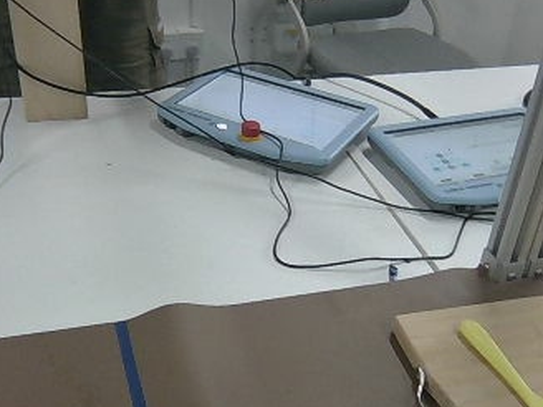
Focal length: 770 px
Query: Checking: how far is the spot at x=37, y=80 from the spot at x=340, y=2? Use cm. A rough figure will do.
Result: 144 cm
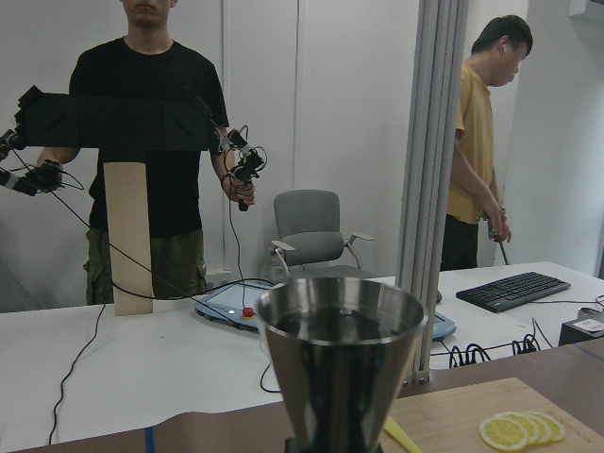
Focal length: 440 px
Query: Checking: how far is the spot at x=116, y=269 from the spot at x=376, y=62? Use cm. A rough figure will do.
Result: 214 cm
